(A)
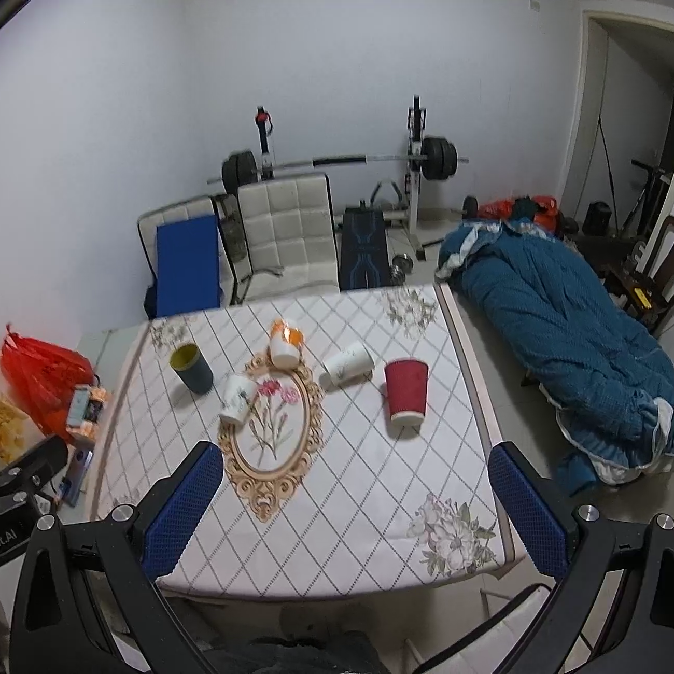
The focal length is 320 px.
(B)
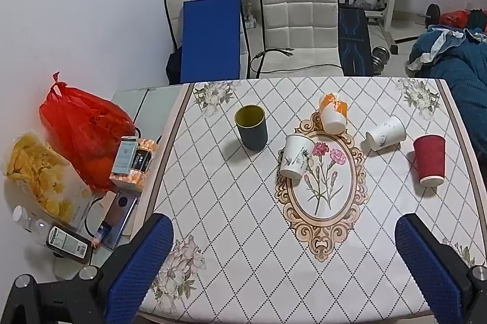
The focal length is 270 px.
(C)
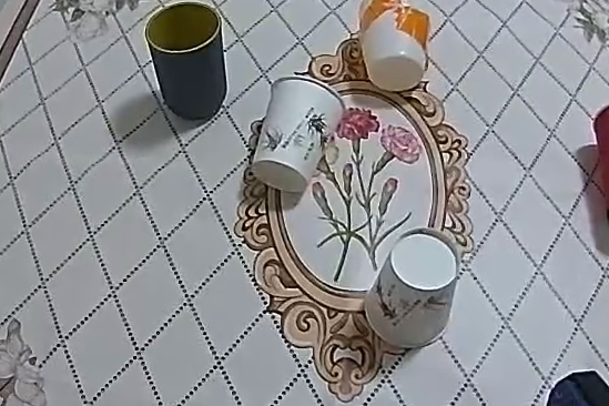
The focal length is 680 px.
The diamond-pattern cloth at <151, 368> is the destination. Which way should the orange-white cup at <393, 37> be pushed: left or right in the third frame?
left
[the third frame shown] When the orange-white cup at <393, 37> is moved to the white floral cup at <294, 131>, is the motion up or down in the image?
down
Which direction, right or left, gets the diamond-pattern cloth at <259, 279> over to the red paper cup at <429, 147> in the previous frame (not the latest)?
right
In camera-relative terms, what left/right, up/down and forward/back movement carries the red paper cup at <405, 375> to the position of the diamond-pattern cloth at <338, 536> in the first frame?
0.122 metres left, 0.270 metres down, 0.115 metres back
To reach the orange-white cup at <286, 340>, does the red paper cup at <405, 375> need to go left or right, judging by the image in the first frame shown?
left
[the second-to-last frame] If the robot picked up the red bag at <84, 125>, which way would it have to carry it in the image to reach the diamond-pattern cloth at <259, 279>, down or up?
down
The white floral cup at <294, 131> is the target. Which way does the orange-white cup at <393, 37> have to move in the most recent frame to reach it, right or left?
left
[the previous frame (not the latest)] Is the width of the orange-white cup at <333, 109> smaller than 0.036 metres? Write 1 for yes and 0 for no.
0
